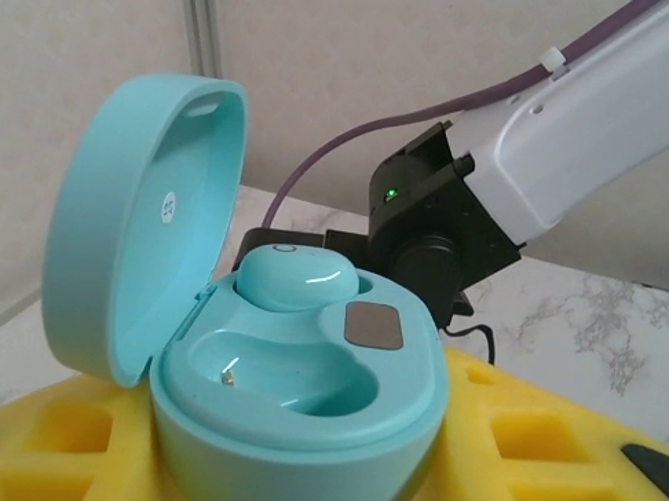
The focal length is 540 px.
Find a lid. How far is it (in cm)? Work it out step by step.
Position in the image: (168, 114)
Edge pixels: (89, 374), (188, 76)
Apparent span = √((188 − 89)² + (374 − 76)²) = 314 px
True span ≈ 3.6 cm
Distance from the camera = focal length × true span / apparent span = 540 × 3.6 / 314 = 6.2 cm
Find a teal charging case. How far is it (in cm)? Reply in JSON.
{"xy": [300, 417], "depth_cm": 5.7}
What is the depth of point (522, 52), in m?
0.626
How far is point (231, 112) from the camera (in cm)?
9.0
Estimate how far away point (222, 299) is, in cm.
8.7
